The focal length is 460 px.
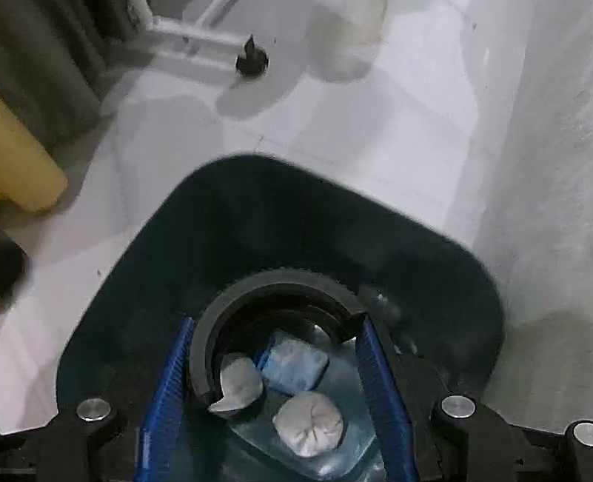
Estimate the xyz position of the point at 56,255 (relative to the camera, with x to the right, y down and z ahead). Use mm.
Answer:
(-355, 26, 609)

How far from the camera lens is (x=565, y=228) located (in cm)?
18.2

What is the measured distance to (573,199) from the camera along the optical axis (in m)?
0.184

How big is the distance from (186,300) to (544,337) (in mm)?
273

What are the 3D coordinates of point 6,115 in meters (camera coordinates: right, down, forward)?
(-0.379, -0.158, 0.489)

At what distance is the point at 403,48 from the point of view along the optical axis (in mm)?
669

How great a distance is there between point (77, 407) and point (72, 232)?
2.043 feet

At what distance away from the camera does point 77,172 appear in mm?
656

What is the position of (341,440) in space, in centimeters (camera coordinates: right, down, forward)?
(5.0, 21.7, 45.9)

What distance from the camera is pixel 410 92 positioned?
25.05 inches

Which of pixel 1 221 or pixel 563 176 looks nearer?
pixel 563 176

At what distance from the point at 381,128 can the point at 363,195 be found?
0.387m

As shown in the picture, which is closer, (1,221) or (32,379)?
(32,379)

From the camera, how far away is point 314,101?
2.127 feet

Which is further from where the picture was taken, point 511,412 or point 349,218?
point 349,218

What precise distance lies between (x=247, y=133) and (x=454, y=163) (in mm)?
295

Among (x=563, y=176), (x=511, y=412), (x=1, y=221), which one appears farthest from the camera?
(x=1, y=221)

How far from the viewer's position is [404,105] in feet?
2.062

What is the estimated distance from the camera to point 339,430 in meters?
0.456

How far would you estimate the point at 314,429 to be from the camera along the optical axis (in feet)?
1.477

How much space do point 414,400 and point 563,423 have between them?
0.270 feet

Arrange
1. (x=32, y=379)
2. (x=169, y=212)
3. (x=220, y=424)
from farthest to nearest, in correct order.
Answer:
(x=32, y=379)
(x=220, y=424)
(x=169, y=212)

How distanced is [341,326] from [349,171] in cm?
50.1
